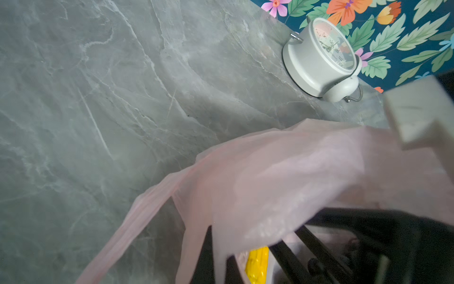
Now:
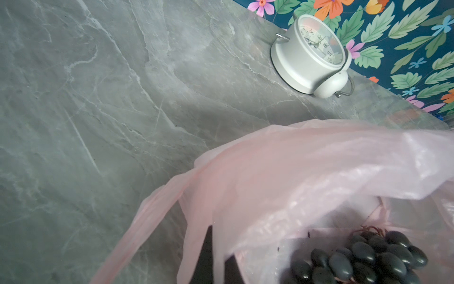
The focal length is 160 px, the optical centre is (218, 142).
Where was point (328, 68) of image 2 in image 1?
[340, 72]
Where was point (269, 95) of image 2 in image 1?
[279, 94]
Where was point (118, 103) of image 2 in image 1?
[131, 88]
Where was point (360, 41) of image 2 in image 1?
[369, 50]
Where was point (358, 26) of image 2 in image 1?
[368, 35]
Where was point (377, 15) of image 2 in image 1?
[387, 26]
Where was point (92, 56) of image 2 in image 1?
[108, 38]
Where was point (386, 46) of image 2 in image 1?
[394, 57]
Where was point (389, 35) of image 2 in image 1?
[398, 47]
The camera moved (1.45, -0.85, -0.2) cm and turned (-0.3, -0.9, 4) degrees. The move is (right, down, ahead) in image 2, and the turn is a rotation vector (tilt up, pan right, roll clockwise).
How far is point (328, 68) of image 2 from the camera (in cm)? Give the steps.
In image 1: (340, 72)
Lens distortion: small
Corrected for the turn = (340, 72) rotated by (0.3, 0.9, -4) degrees = (339, 62)
Disparity in x = 339 - 328 = 11 px
Pixels from centre = 339 - 218 = 121 px
Depth = (focal length * move right - pixels from centre * move ahead) / disparity = (160 * 1.45 - 121 * (-0.2)) / 11 = (232 - (-24.2)) / 11 = 256.2 / 11 = 23.3 cm
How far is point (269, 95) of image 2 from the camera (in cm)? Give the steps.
In image 1: (279, 94)
Lens distortion: small
Corrected for the turn = (279, 94) rotated by (0.3, 0.9, -4) degrees = (278, 89)
Disparity in x = 278 - 269 = 9 px, too small to triangulate
Depth by eye: about 24.7 cm
